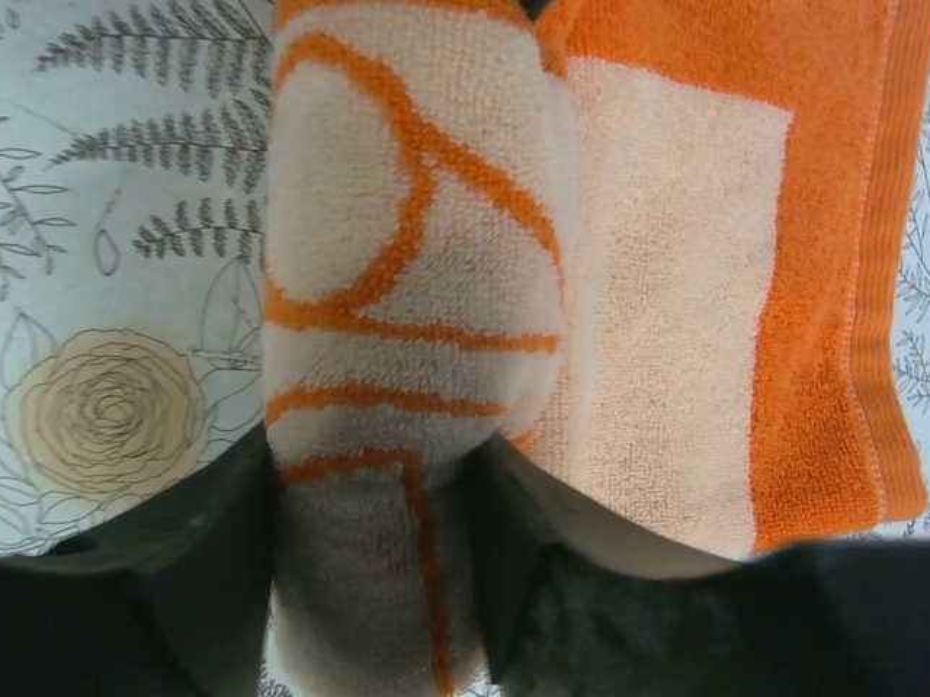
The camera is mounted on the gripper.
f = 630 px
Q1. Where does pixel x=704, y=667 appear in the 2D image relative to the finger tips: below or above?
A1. below

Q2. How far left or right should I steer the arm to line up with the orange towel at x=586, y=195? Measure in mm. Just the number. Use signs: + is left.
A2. -51

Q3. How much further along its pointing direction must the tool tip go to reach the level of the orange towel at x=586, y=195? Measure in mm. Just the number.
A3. 45

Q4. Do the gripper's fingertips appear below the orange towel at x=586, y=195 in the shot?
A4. yes

